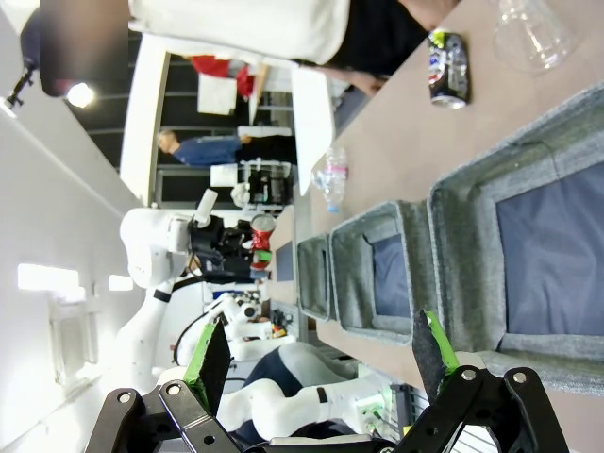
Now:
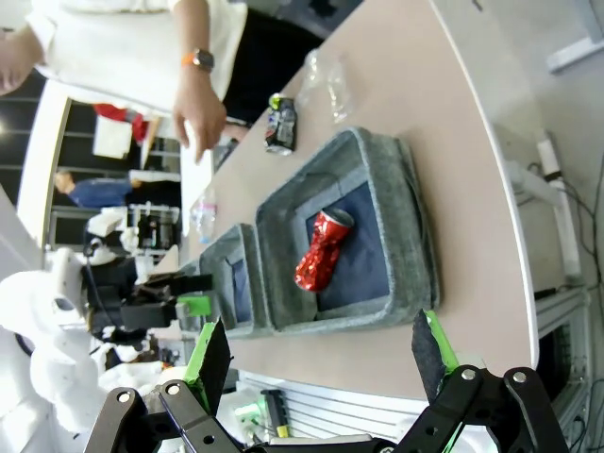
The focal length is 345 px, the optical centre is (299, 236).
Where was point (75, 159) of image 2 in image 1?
[179, 117]
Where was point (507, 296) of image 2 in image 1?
out of view
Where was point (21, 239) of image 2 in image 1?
[125, 199]
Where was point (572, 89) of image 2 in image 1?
out of view
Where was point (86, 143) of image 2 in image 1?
[189, 102]
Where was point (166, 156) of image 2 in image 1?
[274, 110]
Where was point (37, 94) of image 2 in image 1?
[133, 59]
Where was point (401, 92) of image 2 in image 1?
out of view
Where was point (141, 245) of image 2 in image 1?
[252, 201]
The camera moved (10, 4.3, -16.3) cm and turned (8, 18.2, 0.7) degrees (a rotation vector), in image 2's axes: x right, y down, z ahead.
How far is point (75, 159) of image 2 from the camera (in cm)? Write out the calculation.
In image 1: (179, 117)
Lens distortion: too large to triangulate
Depth by eye ≈ 503.6 cm
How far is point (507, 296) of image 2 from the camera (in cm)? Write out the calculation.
In image 1: out of view, so can't triangulate
Depth by eye ≈ 29.8 cm
